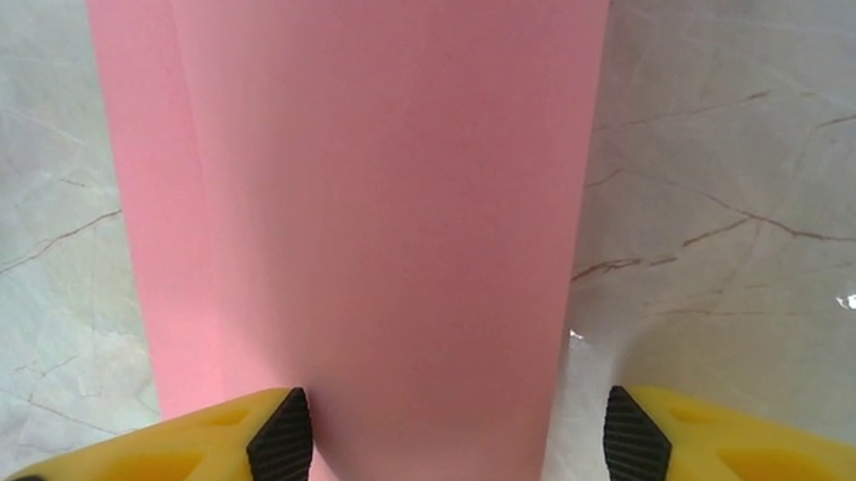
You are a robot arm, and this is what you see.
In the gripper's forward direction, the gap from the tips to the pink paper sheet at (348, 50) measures 2 centimetres.
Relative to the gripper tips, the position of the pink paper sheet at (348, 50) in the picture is higher.
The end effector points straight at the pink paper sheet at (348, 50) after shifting 2 centimetres to the left and 6 centimetres up.
